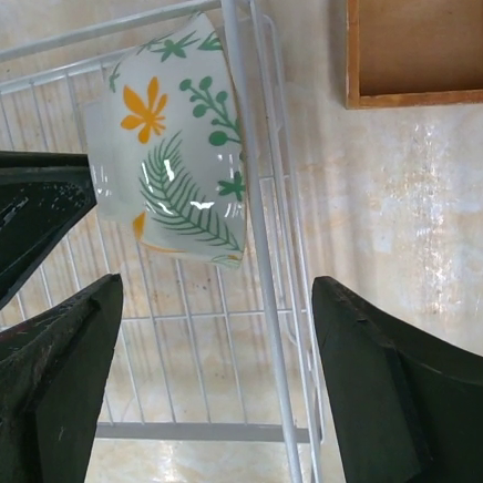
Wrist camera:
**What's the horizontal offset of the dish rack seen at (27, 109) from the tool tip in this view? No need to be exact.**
left: 152 millimeters

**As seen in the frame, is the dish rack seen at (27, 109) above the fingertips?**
yep

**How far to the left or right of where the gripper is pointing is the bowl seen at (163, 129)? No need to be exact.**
left: 20 millimeters

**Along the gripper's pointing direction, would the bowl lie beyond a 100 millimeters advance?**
nope

